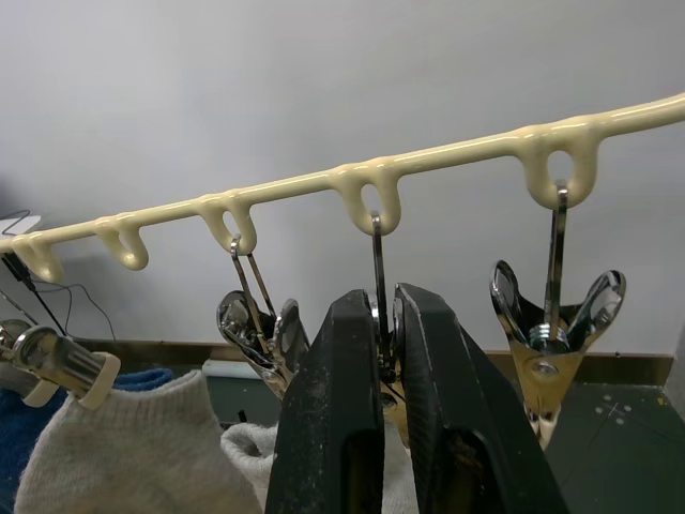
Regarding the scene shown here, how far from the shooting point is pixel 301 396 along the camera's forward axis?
0.220 ft

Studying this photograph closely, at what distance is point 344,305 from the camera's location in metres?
0.088

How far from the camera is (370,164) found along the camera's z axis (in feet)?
0.372

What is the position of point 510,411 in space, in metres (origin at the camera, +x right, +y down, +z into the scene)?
(0.025, 0.024, 0.064)

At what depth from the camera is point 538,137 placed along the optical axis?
0.101m

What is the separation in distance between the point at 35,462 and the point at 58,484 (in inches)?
0.47

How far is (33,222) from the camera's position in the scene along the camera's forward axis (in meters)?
0.856

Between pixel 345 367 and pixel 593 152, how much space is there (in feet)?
0.262

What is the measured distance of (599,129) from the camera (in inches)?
3.83

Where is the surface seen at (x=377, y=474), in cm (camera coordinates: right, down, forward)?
(0.5, 3.4, 6.3)

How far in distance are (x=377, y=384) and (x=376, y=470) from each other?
0.012 metres

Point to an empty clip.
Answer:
(556,333)

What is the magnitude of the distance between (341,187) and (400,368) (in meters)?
0.051

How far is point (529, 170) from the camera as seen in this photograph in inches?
4.25

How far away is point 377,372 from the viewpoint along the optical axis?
70 millimetres
